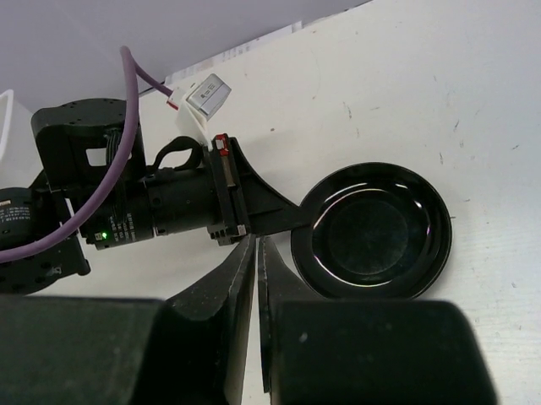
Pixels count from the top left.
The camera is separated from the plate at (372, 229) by 32.8 centimeters.
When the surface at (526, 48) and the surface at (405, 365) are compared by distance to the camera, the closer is the surface at (405, 365).
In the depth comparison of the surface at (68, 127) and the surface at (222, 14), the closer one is the surface at (68, 127).
